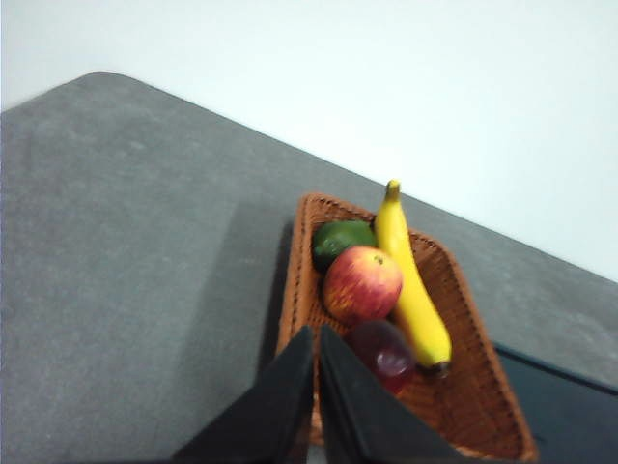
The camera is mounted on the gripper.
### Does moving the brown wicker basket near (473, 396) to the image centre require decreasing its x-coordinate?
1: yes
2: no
1

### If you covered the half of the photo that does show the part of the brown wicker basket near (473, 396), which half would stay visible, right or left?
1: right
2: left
2

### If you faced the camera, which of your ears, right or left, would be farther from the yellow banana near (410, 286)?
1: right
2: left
1

